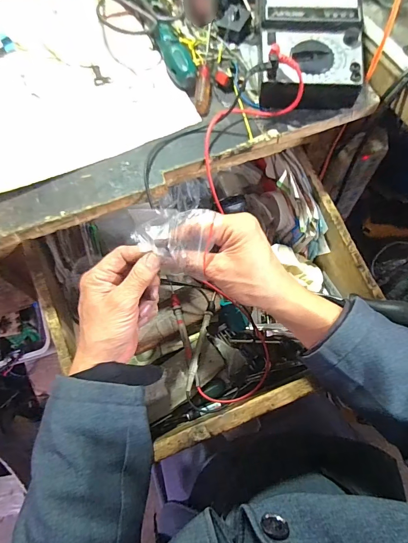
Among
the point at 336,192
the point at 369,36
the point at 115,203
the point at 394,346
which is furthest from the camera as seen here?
the point at 336,192

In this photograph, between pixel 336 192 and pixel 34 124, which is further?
pixel 336 192

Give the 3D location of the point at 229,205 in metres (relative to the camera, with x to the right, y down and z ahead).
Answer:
(0.036, -0.091, 0.496)

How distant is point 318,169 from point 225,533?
0.489 meters

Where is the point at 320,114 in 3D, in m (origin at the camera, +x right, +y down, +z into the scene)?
(0.132, -0.175, 0.404)

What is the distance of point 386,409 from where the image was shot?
31.2 centimetres

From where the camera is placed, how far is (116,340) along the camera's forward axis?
322 millimetres

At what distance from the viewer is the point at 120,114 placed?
41.2 cm

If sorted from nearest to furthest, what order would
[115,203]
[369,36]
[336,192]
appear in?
1. [115,203]
2. [369,36]
3. [336,192]

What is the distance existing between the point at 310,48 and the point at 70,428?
45.8 cm

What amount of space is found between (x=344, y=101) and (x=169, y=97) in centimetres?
19.8

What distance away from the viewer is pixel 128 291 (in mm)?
331

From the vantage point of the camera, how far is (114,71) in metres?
0.435

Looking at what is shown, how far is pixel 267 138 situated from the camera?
392 mm

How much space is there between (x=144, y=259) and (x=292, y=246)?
0.258 meters

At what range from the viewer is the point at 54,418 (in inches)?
11.98

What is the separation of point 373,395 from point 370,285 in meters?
0.152

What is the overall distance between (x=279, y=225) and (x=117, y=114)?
10.14 inches

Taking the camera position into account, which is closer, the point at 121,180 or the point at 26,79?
the point at 121,180

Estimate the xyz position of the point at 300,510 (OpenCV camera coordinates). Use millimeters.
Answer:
(76, 190, 246)

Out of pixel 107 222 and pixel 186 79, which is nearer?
pixel 186 79

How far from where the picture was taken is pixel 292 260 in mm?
490

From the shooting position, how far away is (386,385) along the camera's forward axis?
31.0 centimetres
